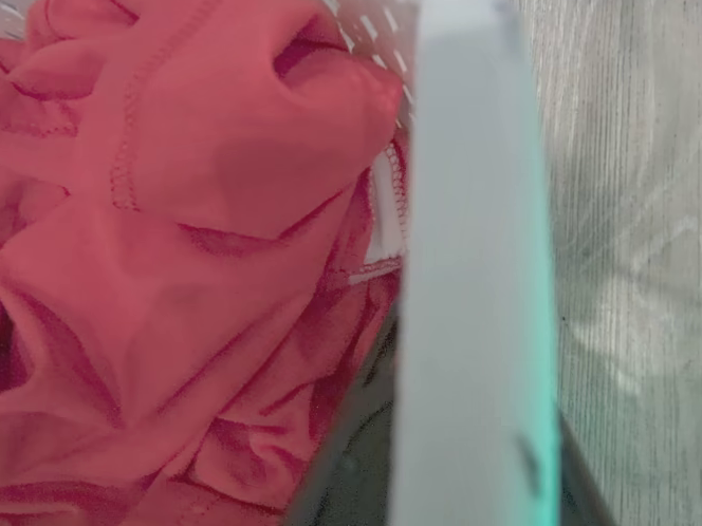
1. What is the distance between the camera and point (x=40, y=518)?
~7.3 in.
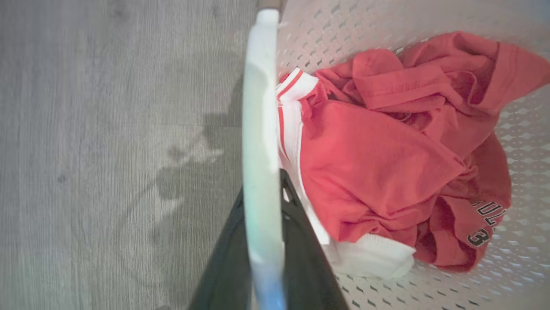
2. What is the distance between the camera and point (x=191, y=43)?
~12.6 in.
